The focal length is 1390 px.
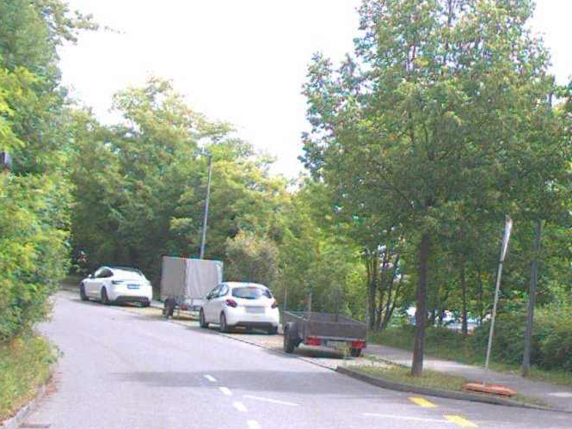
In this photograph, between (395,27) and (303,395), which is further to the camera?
(395,27)

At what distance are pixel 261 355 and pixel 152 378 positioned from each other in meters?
7.95

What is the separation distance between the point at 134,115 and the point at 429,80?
43.7 meters

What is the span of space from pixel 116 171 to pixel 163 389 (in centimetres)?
4494

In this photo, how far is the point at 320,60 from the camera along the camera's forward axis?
28.1 metres

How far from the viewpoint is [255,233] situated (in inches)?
2203

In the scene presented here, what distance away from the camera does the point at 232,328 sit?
4256 centimetres

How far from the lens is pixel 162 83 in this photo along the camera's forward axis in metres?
71.2

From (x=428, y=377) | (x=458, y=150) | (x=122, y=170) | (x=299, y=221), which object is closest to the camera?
(x=458, y=150)

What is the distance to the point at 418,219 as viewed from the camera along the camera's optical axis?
1080 inches

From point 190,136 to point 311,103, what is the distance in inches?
1610

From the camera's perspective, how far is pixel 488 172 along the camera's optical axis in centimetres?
2516

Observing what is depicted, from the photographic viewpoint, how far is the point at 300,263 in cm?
5638

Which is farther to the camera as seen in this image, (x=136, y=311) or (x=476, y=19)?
(x=136, y=311)

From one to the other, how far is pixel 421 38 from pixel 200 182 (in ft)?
126

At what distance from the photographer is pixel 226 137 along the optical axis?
7131 centimetres

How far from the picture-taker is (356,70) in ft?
89.6

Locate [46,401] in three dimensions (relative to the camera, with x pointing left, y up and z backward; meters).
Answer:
(3.43, -2.59, -20.73)

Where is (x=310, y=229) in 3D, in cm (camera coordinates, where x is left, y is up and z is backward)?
(-91, -51, -5255)

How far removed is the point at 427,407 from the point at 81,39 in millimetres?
21415

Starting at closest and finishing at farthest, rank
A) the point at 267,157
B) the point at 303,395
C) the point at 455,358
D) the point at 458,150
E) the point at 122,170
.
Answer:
the point at 303,395
the point at 458,150
the point at 455,358
the point at 267,157
the point at 122,170

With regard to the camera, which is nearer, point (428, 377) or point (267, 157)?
point (428, 377)

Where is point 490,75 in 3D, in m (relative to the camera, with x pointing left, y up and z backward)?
(-3.72, 2.44, -25.34)
